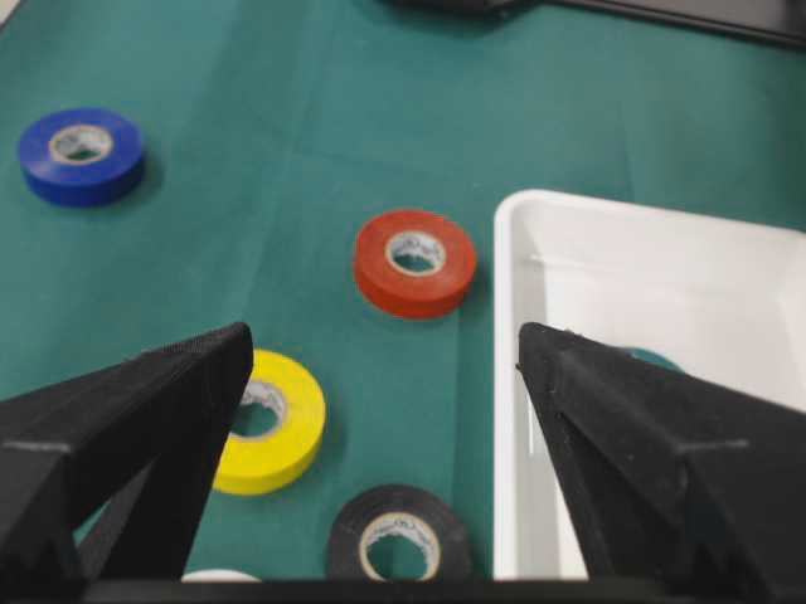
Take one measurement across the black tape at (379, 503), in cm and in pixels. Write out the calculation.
Real size ≈ 6.2 cm
Opposite edges: (332, 531), (467, 532)
Size in the image = sqrt((467 - 332)^2 + (532 - 531)^2) = 135 px
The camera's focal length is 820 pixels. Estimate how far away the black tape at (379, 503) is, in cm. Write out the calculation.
Depth = focal length * real size / size in the image = 820 * 6.2 / 135 = 37.7 cm
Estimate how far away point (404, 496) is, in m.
0.386
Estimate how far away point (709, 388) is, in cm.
10.7
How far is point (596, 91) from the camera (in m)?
0.646
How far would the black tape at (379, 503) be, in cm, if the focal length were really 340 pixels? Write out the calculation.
Depth = focal length * real size / size in the image = 340 * 6.2 / 135 = 15.6 cm
